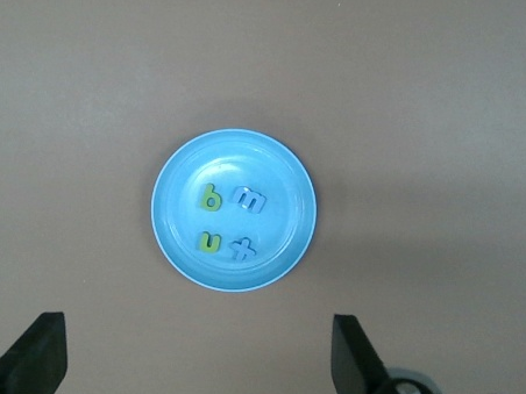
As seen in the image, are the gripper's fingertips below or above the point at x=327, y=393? Above.
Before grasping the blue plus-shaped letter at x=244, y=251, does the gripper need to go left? No.
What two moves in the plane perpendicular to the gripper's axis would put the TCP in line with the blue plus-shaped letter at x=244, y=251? 3.2 cm right, 7.5 cm down.
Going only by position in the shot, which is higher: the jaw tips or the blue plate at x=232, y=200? The blue plate at x=232, y=200.
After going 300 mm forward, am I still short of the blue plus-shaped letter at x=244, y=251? Yes.
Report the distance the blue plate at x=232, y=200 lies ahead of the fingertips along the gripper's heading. 40.2 cm.
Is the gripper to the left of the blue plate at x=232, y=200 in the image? Yes.
